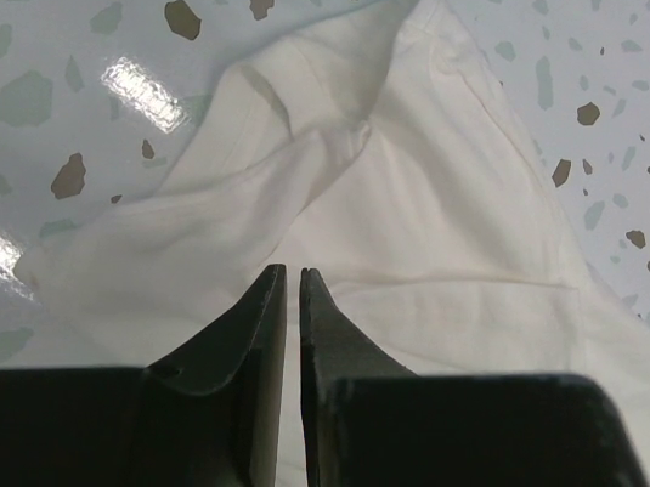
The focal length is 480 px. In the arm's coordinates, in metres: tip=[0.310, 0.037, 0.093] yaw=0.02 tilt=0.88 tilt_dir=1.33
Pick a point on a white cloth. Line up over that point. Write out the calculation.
White cloth: pixel (363, 153)
Spot straight below the gripper: (247, 250)
Offset right in the image ≈ 0.055 m
Offset up in the image ≈ 0.047 m
Image right, in the arm's axes = (cos(yaw), sin(yaw)) = (cos(0.02), sin(0.02)) = (1.000, 0.020)
Image up, in the arm's axes = (-sin(yaw), cos(yaw)) = (-0.020, 1.000)
Move = offset right * image right + offset up * image up = 0.055 * (1.000, 0.020) + 0.047 * (-0.020, 1.000) = (0.054, 0.048) m
New position = tip + move = (0.310, 0.037) + (0.054, 0.048) = (0.364, 0.085) m
Distance to move = sqrt(0.054^2 + 0.048^2) = 0.072 m
Already lined up (within 0.02 m)? 0.072 >= 0.02, so no
